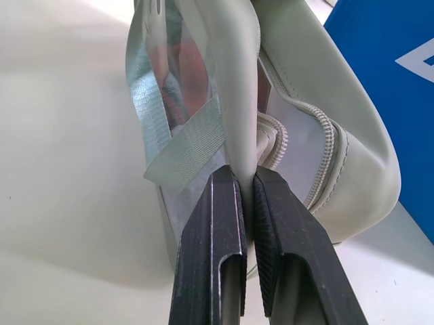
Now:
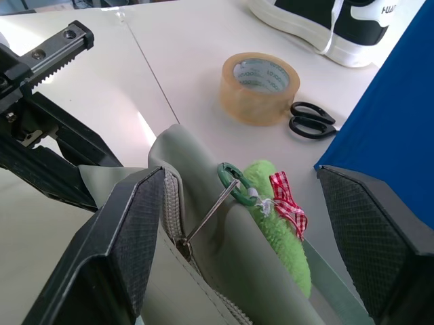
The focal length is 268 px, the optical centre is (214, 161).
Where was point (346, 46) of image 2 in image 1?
out of view
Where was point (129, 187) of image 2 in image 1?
on the gripper
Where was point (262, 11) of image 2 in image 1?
out of view
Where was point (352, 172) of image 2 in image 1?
on the gripper
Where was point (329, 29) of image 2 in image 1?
out of view
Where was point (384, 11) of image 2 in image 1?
out of view
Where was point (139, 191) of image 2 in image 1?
on the gripper
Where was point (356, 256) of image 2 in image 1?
on the gripper
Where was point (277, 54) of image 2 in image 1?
out of view
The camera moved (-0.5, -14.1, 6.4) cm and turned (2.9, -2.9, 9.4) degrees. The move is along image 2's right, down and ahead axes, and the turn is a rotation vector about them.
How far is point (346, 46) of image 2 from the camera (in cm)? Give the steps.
In image 1: out of view, so can't triangulate
Depth ≈ 43.0 cm
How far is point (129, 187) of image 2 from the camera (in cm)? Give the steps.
In image 1: it moves with the camera, so can't triangulate
Depth ≈ 7.5 cm
